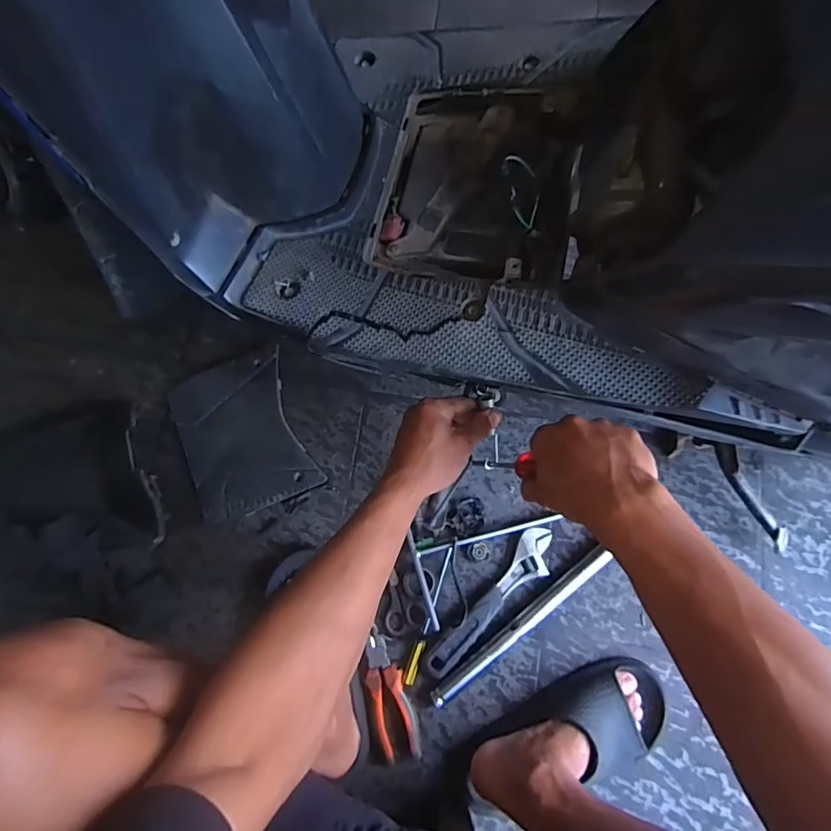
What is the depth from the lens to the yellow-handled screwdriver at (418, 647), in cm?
65.9
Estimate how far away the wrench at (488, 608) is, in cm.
67.2
